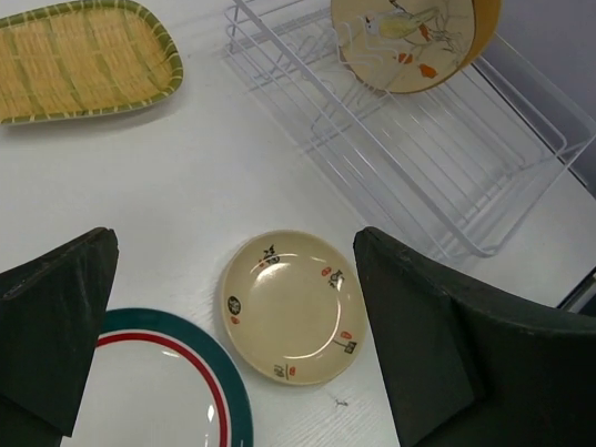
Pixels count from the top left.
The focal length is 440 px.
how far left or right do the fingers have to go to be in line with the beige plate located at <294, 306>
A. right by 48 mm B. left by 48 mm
A.
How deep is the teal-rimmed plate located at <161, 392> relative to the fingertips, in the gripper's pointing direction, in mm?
13 mm
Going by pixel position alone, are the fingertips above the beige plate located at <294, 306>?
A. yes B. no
A.
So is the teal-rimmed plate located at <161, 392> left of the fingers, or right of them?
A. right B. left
B.
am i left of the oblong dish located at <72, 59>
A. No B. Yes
A.
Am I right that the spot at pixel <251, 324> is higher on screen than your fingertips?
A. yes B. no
B.
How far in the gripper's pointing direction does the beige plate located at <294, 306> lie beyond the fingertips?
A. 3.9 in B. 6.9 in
A.
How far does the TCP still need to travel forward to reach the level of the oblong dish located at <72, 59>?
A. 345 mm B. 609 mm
A.
